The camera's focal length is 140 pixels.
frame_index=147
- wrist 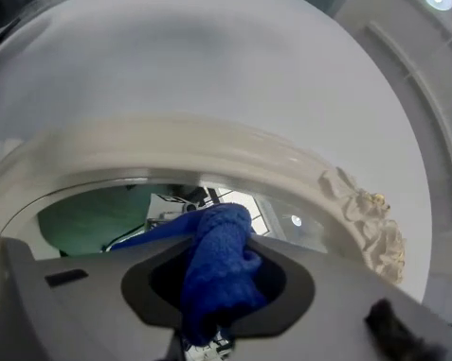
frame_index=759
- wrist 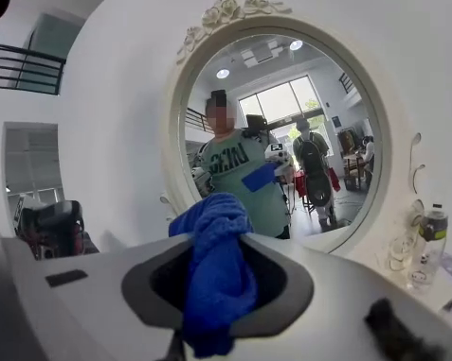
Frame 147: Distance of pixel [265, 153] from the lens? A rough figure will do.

Approximately 11 cm.

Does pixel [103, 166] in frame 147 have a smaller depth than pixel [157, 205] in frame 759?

Yes.

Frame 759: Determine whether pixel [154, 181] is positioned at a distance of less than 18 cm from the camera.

No.

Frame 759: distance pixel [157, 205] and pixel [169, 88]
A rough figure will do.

Approximately 36 cm.

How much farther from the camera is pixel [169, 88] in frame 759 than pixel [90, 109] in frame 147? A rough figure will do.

18 cm.

